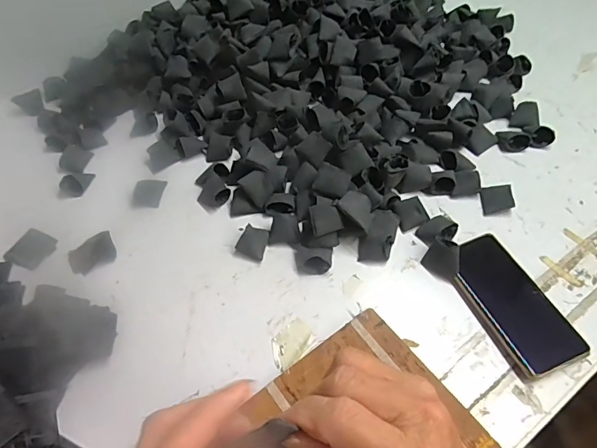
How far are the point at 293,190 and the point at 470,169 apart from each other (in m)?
0.242

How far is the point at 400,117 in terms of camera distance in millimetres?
601

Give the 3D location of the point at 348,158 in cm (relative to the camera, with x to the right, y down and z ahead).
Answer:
(6.6, -8.6, 56.1)

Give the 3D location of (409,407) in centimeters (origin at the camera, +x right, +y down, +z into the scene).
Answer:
(4.9, 8.1, 18.9)

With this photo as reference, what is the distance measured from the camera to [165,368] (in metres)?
0.450

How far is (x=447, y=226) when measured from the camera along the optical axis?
529mm

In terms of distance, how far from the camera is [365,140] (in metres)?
0.576

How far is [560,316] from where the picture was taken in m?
0.452

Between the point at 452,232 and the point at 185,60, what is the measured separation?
47.3 cm

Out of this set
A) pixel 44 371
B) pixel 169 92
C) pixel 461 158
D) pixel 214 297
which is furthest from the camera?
pixel 169 92

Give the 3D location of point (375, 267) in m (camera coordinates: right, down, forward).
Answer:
(0.091, 0.052, 0.509)

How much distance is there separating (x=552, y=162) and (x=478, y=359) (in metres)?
0.322

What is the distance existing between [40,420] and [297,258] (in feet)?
0.999

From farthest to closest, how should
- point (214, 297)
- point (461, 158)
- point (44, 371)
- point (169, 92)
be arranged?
point (169, 92) > point (461, 158) > point (214, 297) > point (44, 371)

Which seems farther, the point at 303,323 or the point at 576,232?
the point at 576,232

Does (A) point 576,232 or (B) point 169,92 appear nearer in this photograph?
(A) point 576,232

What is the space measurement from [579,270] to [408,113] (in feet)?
0.954

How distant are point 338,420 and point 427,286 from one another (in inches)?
13.22

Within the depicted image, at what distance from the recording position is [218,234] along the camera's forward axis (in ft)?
1.803

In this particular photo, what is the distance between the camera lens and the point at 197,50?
2.161 ft

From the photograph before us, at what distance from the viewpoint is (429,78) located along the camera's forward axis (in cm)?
66.0

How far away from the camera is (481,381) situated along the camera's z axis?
1.400 feet

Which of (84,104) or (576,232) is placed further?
(84,104)
